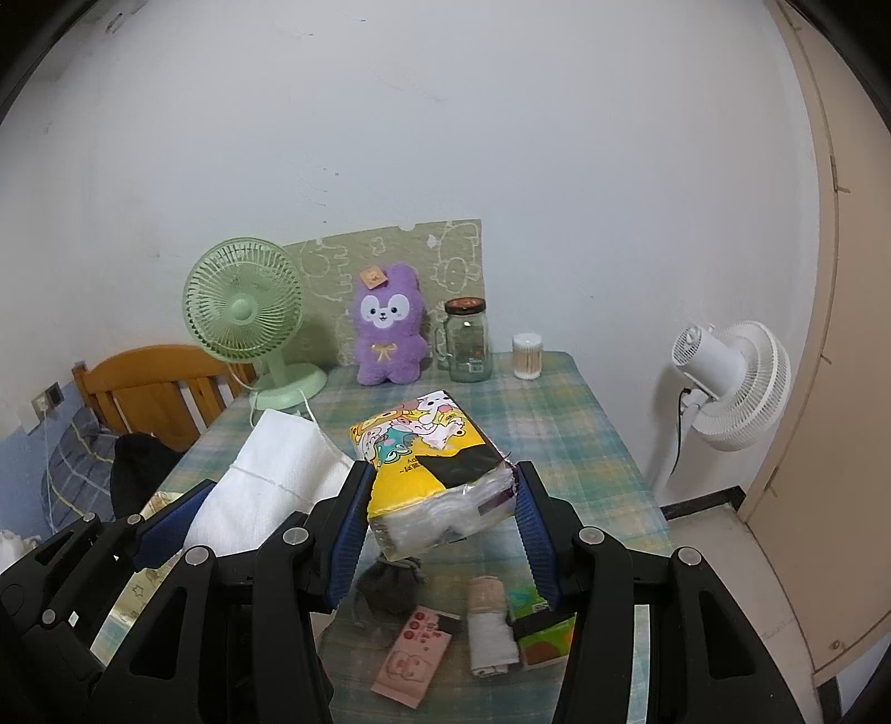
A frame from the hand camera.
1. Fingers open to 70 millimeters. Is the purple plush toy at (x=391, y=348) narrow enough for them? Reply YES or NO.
NO
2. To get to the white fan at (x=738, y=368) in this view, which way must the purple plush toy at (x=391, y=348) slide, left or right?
right
